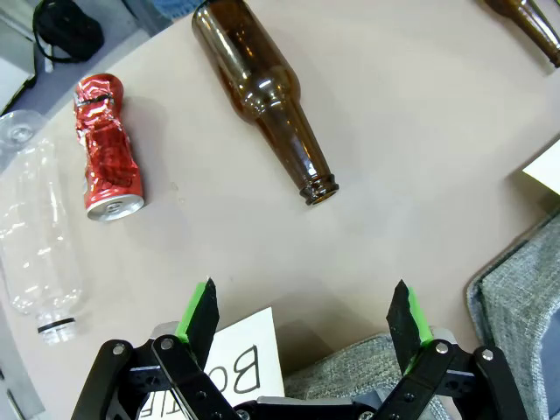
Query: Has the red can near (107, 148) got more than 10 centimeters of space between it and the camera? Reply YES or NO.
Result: YES.
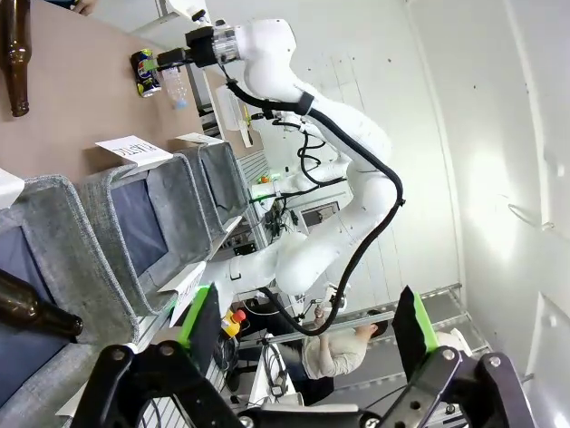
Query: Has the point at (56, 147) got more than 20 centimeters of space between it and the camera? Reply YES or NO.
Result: YES.
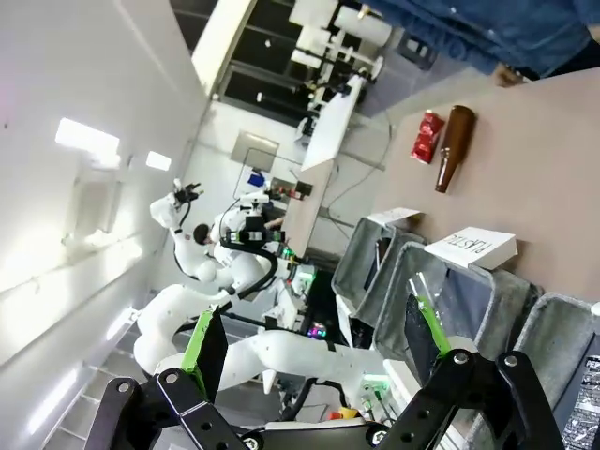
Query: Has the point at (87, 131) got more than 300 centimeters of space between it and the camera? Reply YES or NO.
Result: NO.
